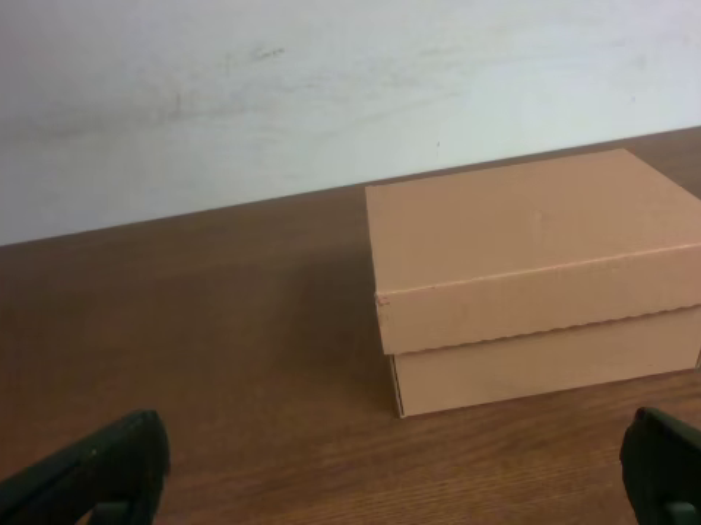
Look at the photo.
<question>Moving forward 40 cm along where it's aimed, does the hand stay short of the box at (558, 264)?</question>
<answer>No.</answer>
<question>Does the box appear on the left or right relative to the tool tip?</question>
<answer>right</answer>
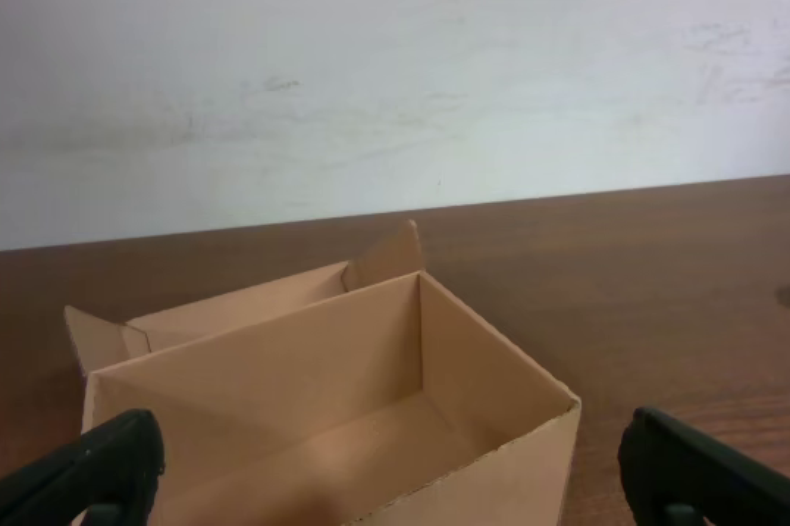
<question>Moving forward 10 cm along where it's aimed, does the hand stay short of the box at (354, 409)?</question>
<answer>Yes.</answer>
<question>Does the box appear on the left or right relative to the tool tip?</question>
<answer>left</answer>
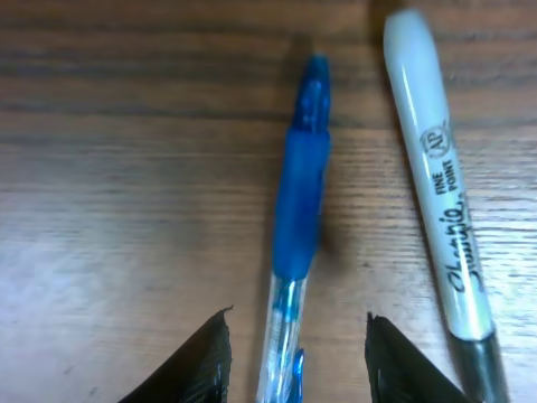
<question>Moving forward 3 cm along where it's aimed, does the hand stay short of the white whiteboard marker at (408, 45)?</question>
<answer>No.</answer>
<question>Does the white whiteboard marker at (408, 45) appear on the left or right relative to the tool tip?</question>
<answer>right</answer>
